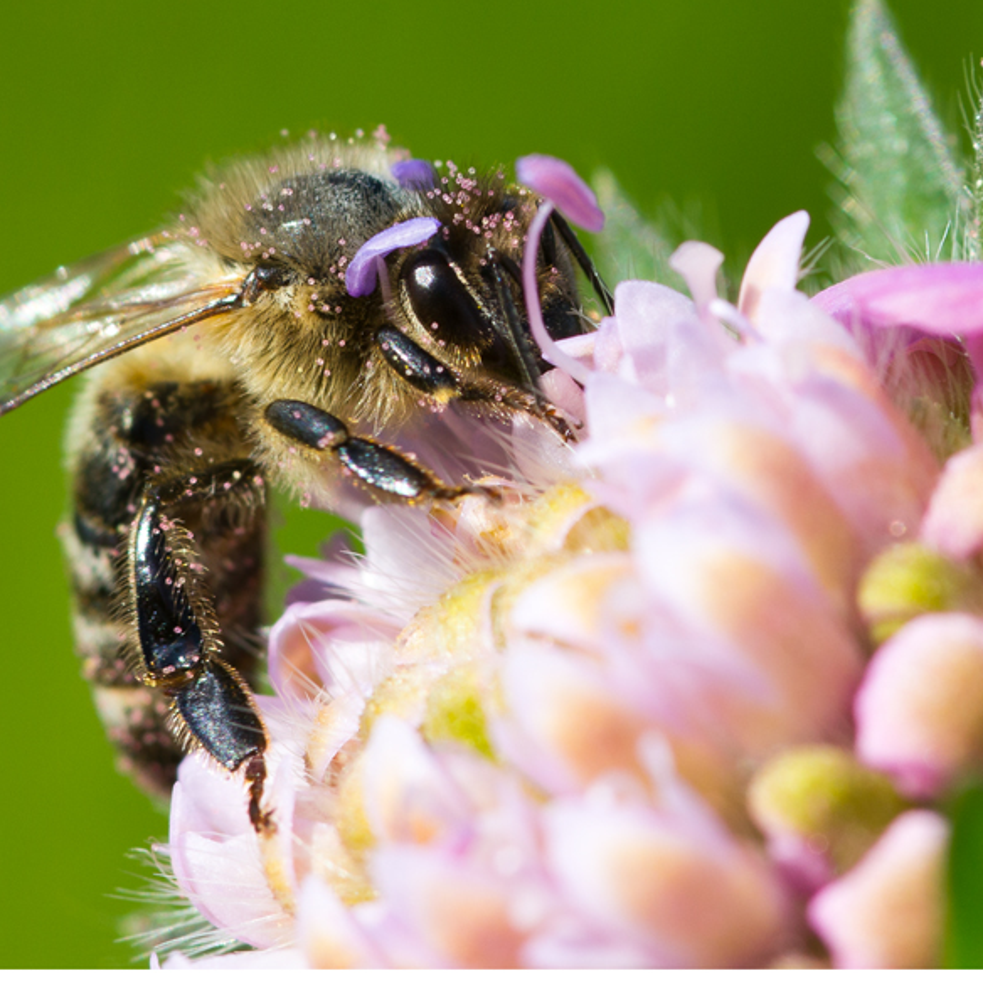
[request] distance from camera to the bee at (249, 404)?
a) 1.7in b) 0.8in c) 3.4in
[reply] a
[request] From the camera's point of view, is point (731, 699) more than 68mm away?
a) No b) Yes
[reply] a
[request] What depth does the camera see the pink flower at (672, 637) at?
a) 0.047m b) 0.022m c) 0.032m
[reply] c
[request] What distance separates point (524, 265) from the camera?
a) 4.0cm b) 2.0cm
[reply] a
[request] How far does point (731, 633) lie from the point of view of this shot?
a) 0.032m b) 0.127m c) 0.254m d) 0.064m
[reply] a
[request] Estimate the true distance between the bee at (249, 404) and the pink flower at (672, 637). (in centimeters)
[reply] 1.4cm
